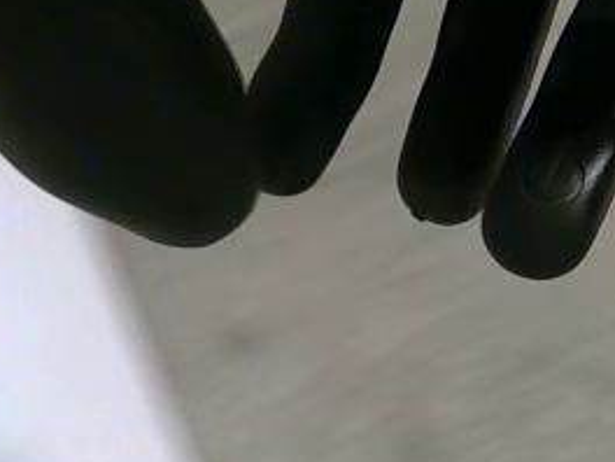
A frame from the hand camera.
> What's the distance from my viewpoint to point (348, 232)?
63.5 cm.
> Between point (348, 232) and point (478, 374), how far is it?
13.2 cm.
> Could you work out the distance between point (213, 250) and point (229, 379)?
9.1 cm.
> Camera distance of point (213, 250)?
66.3 cm.
